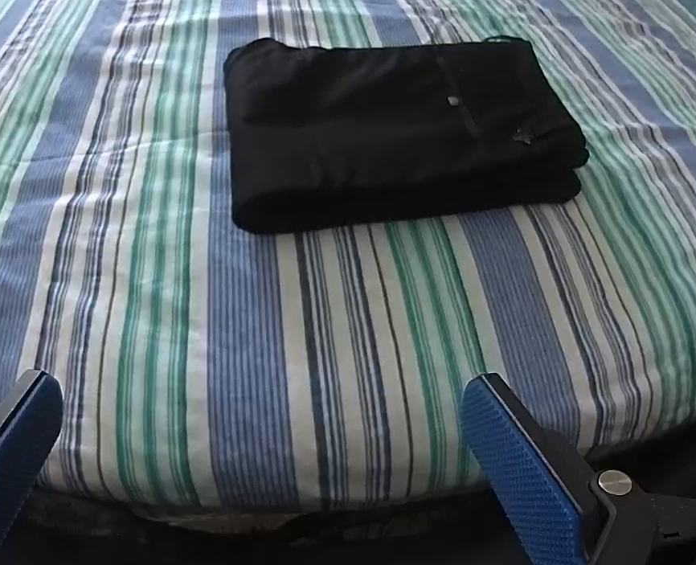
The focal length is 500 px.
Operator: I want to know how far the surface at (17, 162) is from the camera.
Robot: 17.0 in
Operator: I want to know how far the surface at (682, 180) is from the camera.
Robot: 18.3 in
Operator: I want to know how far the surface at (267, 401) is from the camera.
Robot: 12.3 in
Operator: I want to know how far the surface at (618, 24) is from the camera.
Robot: 26.5 in
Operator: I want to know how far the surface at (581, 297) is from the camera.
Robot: 14.6 in
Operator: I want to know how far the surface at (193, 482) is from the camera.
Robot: 11.6 in
